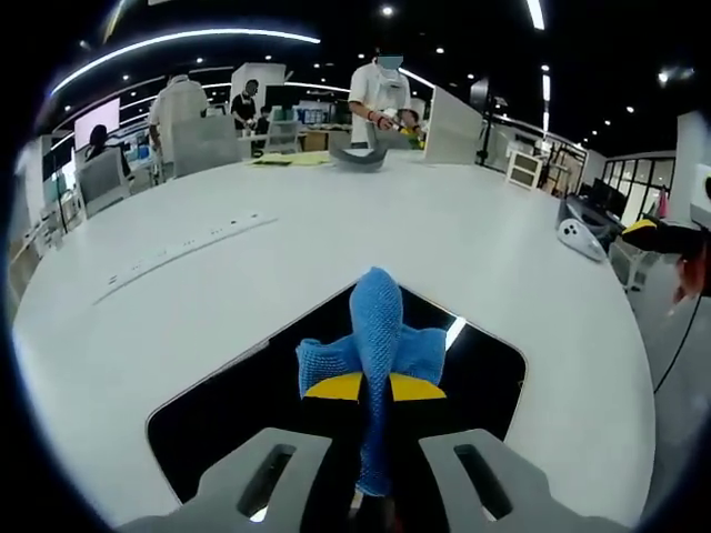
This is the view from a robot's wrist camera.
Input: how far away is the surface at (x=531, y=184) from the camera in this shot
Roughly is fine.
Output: It's about 99 centimeters away.
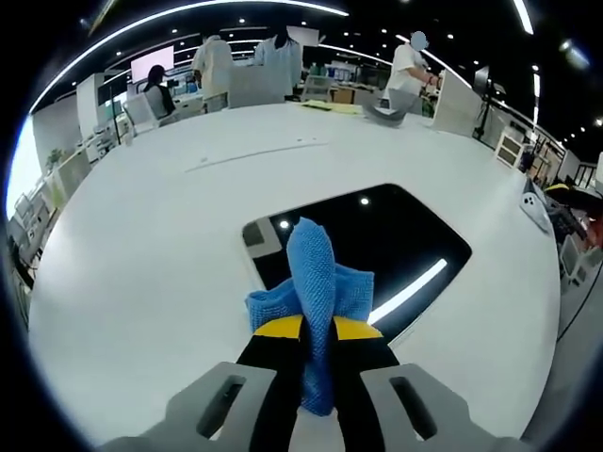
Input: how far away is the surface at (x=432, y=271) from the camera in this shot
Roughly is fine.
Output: It's about 17 centimeters away.
